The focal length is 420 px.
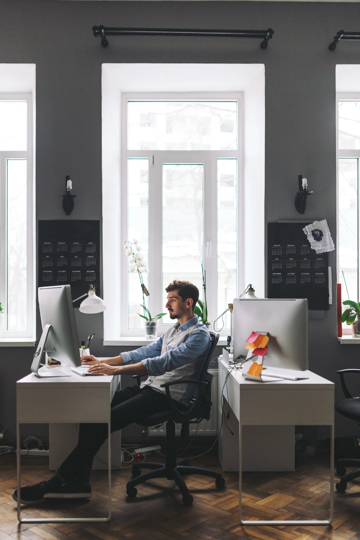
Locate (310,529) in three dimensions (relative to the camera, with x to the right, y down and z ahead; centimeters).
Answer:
(66, 131, 213)

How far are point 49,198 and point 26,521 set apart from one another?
212cm

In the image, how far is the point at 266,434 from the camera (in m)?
2.82

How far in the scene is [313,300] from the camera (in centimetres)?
319

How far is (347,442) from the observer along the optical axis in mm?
2938

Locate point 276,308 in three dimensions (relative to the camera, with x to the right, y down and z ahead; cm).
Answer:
(52, 21, 226)

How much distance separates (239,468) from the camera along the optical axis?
2.17 m

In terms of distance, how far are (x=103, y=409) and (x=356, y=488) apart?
1637 millimetres

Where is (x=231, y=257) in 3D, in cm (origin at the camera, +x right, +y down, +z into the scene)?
(45, -11, 367)

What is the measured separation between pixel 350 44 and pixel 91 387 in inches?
122

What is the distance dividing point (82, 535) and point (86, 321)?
1.46 metres

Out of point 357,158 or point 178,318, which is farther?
point 357,158

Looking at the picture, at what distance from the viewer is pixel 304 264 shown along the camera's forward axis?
3.20 metres

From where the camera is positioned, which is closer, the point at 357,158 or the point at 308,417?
the point at 308,417

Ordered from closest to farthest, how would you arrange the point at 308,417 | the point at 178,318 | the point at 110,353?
the point at 308,417 < the point at 178,318 < the point at 110,353

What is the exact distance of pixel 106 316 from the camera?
10.7 feet

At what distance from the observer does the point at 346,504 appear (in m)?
2.38

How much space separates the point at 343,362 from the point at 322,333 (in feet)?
0.90

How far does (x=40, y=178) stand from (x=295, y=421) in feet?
8.04

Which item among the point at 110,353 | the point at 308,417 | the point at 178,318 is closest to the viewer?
the point at 308,417

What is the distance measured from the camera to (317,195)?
3221mm

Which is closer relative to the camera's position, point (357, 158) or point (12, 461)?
point (12, 461)

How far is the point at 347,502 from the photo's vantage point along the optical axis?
2398mm
